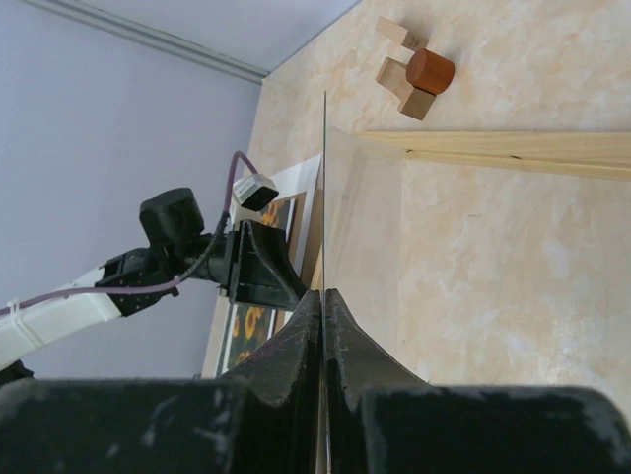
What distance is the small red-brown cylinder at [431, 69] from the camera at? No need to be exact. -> Approximately 0.35 metres.
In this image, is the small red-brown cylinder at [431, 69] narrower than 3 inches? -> Yes
